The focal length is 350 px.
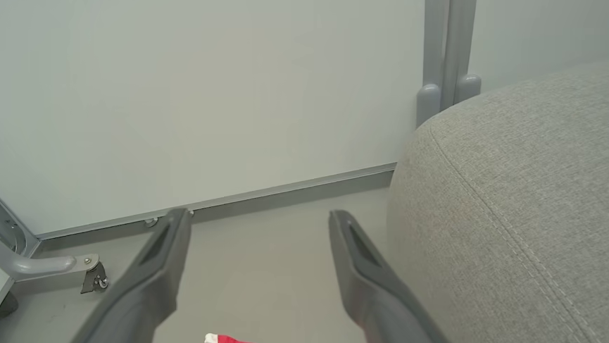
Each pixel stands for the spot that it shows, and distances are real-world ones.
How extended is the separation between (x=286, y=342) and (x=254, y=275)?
0.510 ft

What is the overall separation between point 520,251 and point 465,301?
59 millimetres

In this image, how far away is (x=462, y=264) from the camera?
0.302 m

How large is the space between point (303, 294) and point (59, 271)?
0.530 meters

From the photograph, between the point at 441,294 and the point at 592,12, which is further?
the point at 592,12

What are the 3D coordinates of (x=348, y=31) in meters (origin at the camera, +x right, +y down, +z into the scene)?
(0.070, -0.231, 0.602)

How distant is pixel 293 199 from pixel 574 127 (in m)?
0.591

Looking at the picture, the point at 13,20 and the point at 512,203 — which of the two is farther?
the point at 13,20

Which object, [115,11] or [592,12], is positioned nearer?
[115,11]

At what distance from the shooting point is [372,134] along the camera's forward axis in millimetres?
724

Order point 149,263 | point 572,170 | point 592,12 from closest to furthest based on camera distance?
point 149,263
point 572,170
point 592,12

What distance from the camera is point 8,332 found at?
0.642 metres

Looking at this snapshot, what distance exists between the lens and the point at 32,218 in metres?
0.741

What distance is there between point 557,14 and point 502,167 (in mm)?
472

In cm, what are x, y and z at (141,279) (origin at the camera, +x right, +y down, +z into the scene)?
(-3.8, 2.5, 7.4)

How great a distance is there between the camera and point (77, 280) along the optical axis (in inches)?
28.91

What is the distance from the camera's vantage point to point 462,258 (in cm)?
30.3

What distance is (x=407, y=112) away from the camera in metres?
0.704

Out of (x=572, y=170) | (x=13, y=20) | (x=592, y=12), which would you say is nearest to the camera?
(x=572, y=170)

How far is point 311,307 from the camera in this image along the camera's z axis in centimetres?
60.5

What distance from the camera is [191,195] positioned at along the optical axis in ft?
2.488

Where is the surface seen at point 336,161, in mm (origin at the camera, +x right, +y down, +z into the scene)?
(65, -20, 751)

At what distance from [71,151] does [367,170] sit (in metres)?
0.629
